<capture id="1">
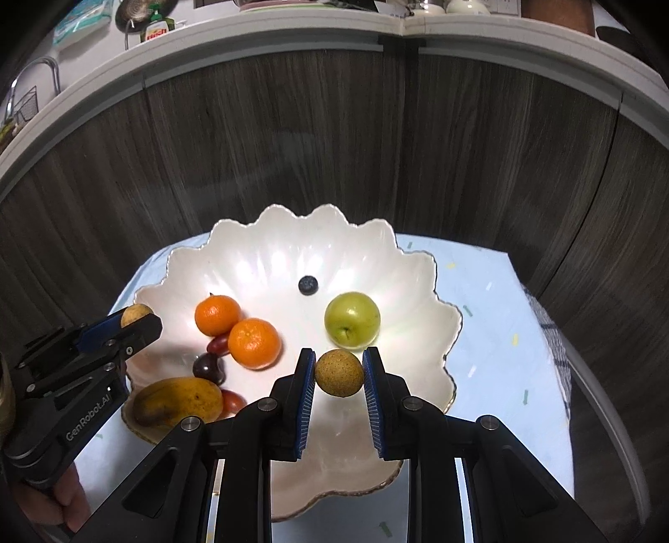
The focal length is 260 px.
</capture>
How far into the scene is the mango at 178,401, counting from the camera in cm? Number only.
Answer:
14.2
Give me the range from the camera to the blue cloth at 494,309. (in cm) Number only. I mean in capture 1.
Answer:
25.0
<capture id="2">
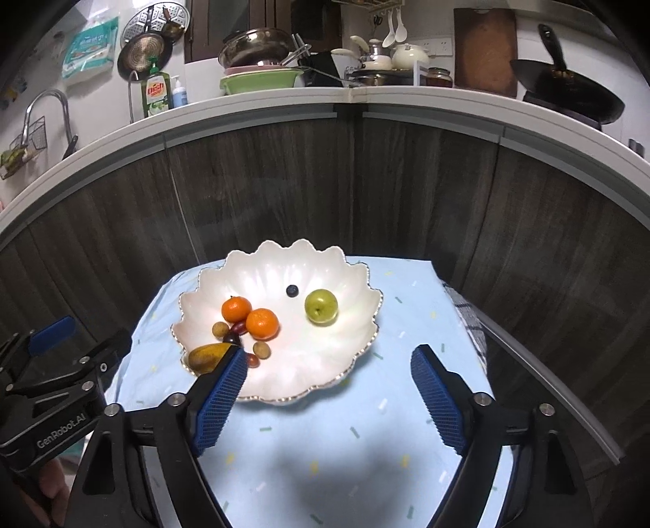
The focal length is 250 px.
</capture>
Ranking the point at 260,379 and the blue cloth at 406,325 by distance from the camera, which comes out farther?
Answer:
blue cloth at 406,325
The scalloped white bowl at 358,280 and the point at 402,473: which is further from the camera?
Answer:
scalloped white bowl at 358,280
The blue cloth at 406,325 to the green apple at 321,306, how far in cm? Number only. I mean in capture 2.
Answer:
13.3
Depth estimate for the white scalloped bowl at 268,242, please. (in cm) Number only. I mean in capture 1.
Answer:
28.0
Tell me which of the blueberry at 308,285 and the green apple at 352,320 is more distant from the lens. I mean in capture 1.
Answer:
blueberry
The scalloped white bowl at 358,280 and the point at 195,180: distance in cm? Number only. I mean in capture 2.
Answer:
38.8
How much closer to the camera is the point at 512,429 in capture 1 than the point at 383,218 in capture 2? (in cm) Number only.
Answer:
43.8
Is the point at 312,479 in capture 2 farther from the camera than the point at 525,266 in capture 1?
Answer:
no
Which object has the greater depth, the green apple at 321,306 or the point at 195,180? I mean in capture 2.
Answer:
point at 195,180
